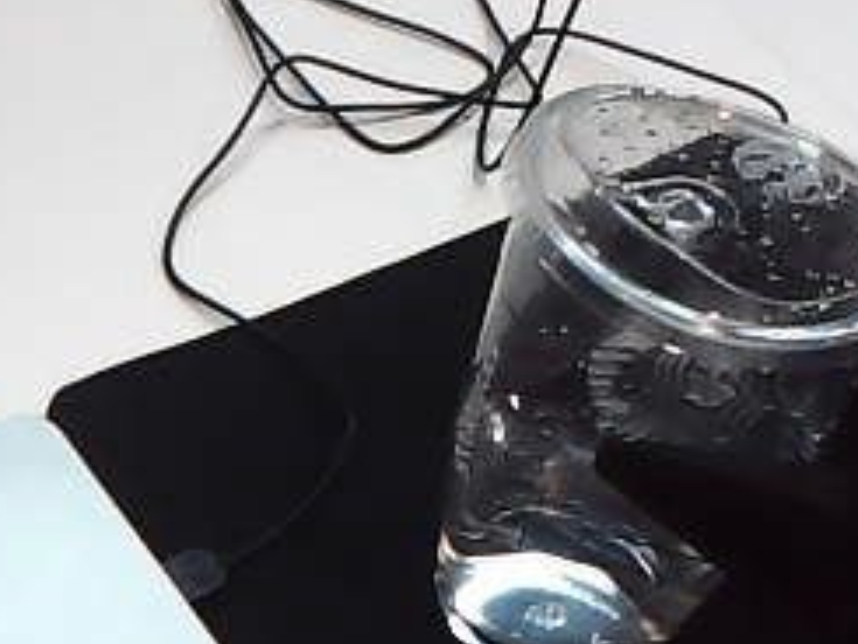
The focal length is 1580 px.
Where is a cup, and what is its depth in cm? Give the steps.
Position in the image: (709, 271)
Edges: (475, 361), (829, 432)
Apparent size = √((829 − 475)² + (432 − 361)²) = 361 px
Actual size ≈ 8.5 cm
Distance = focal length × actual size ÷ apparent size = 1580 × 8.5 ÷ 361 = 37.2 cm
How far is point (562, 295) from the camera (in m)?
0.361
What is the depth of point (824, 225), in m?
0.365
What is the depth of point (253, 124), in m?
0.600
